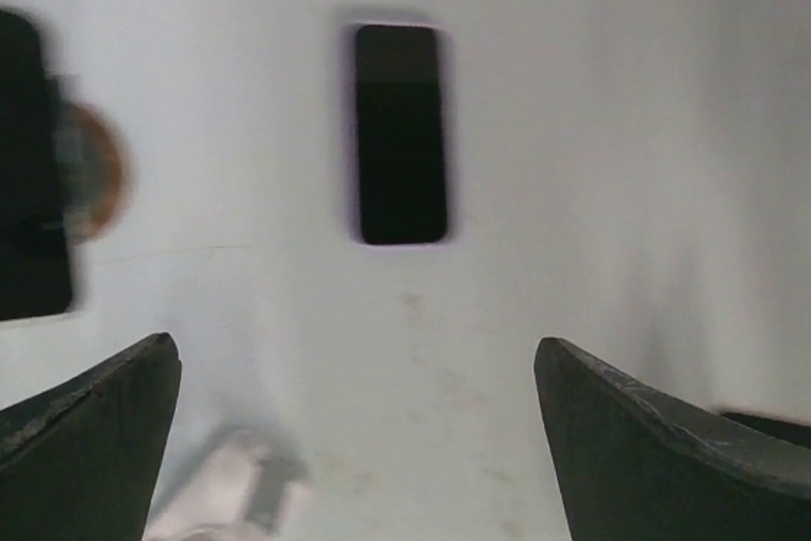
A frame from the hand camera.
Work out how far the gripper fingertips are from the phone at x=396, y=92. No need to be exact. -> ~30 centimeters
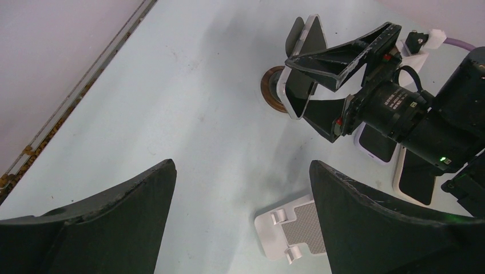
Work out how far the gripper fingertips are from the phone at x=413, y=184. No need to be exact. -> ~42 centimeters
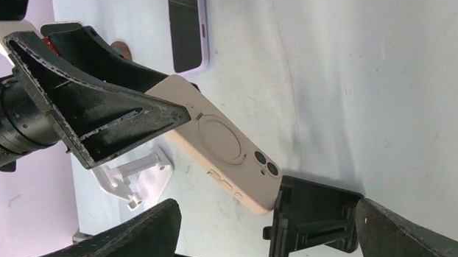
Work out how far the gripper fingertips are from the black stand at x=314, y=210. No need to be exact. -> ~22 centimeters
